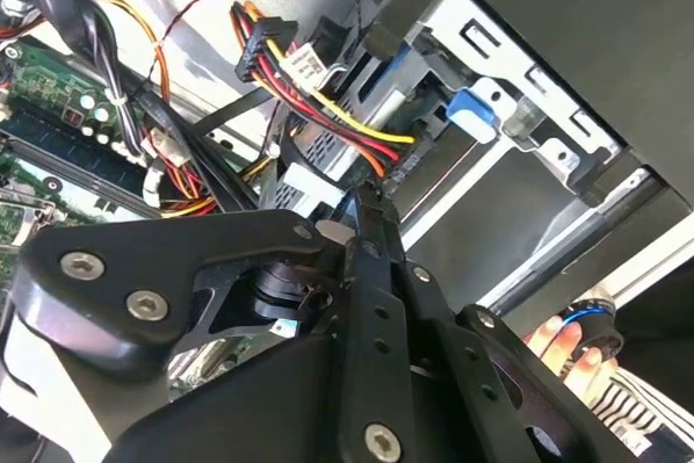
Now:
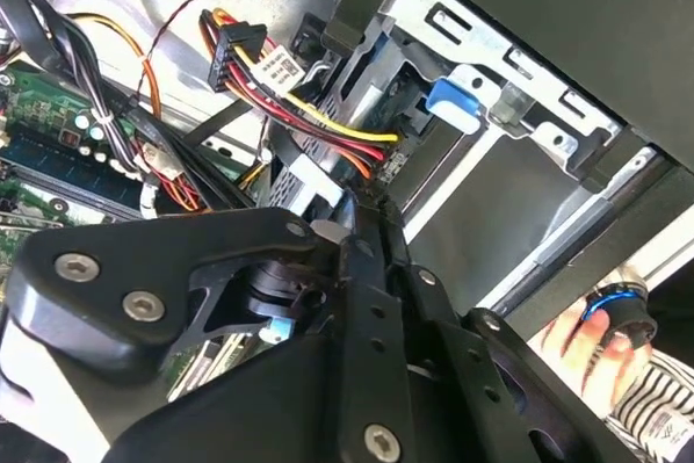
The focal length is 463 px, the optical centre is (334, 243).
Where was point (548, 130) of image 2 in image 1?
[554, 146]
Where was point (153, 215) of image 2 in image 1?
[156, 201]
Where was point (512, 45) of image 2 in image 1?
[534, 64]
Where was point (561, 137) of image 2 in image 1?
[564, 153]
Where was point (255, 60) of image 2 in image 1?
[284, 55]
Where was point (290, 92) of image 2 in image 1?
[315, 88]
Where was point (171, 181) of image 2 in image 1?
[176, 168]
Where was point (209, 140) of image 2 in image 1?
[213, 132]
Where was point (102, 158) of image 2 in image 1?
[104, 140]
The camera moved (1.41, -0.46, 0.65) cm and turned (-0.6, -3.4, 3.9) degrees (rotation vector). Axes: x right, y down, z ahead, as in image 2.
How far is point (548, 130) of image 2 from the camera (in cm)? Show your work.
Match in image 1: (554, 146)
Lens distortion: small
With the camera's turn undone = (554, 146) rotated by (0.6, 3.4, -3.9) degrees = (582, 122)
Disparity in x = 582 - 548 = 34 px
Pixels from centre = 582 - 334 = 248 px
Depth = (focal length * move right - pixels from centre * move ahead) / disparity = (463 * 1.41 - 248 * 0.65) / 34 = (652.83 - 161.2) / 34 = 491.63 / 34 = 14.5 cm
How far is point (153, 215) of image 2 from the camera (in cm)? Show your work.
Match in image 1: (156, 201)
Lens distortion: small
With the camera's turn undone = (156, 201) rotated by (0.6, 3.4, -3.9) degrees = (184, 208)
Disparity in x = 184 - 153 = 31 px
Pixels from centre = 184 - 334 = -150 px
Depth = (focal length * move right - pixels from centre * move ahead) / disparity = (463 * 1.41 - (-150) * 0.65) / 31 = (652.83 - (-97.5)) / 31 = 750.33 / 31 = 24.2 cm
